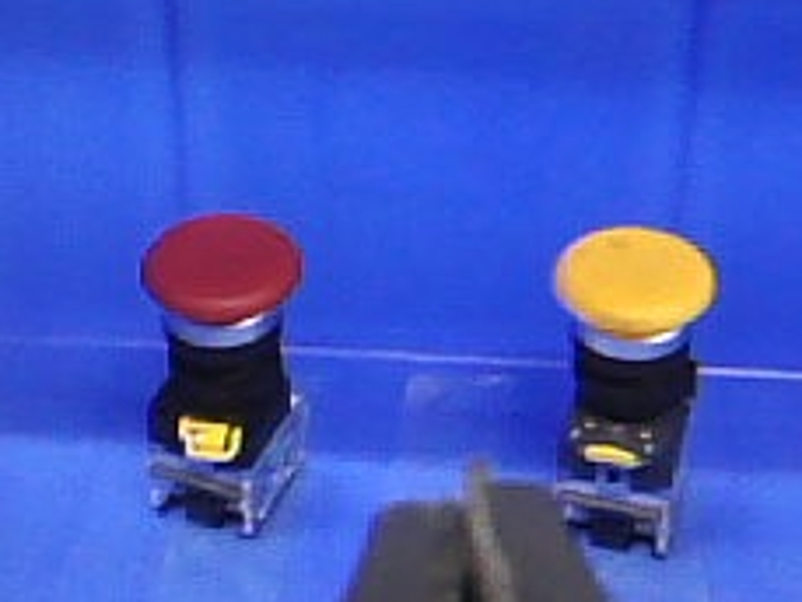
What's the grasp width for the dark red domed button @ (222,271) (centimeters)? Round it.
Around 4 cm, I'd say.

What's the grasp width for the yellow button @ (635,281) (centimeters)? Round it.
Around 4 cm, I'd say.

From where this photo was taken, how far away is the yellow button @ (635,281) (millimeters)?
Estimated at 401 mm.

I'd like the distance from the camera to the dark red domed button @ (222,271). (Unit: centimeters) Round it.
41 cm.

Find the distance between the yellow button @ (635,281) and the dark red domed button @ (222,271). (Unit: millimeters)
About 97 mm.

